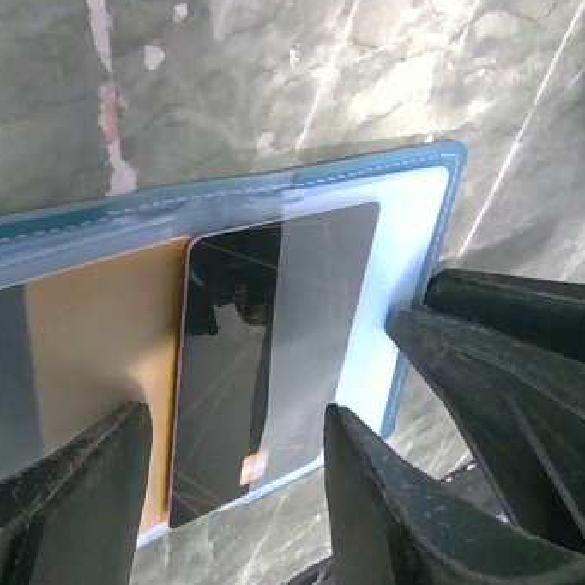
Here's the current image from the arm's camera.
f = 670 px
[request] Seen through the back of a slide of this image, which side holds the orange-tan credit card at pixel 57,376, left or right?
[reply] right
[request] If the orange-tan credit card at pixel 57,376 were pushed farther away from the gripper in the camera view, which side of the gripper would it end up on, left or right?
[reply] left
